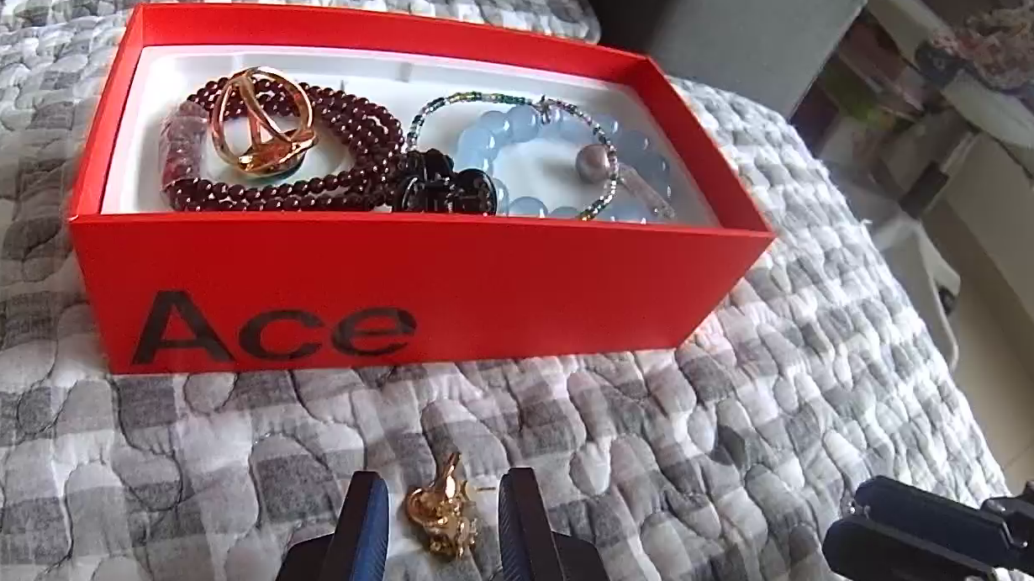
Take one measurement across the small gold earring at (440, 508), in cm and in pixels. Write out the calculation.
True size: about 2.0 cm
Edge pixels: (431, 482), (457, 558)
Size in pixels = sqrt((457 - 431)^2 + (558 - 482)^2) = 80 px
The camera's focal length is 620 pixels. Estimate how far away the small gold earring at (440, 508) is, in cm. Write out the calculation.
Distance from the camera = focal length * true size / size in pixels = 620 * 2.0 / 80 = 15.5 cm
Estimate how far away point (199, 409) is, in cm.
14.8
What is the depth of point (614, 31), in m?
0.406
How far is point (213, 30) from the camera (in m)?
0.165
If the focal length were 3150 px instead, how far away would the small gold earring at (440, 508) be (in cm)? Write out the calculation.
Distance from the camera = focal length * true size / size in pixels = 3150 * 2.0 / 80 = 78.8 cm
